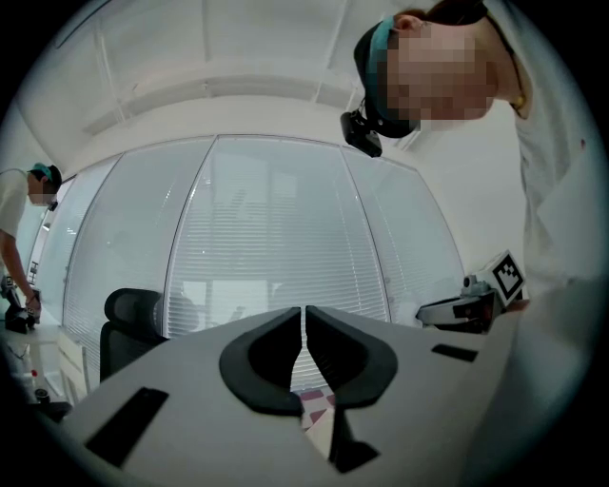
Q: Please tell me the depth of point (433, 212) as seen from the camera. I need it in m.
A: The depth is 1.165 m.
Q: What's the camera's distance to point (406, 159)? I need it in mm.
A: 1460 mm or so.
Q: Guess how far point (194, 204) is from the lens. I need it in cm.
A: That's 68.3 cm.
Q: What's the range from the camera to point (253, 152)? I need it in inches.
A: It's 36.7 in away.
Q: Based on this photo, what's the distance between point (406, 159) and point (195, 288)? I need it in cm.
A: I'd say 238.6 cm.
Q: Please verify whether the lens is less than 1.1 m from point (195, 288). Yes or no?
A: yes
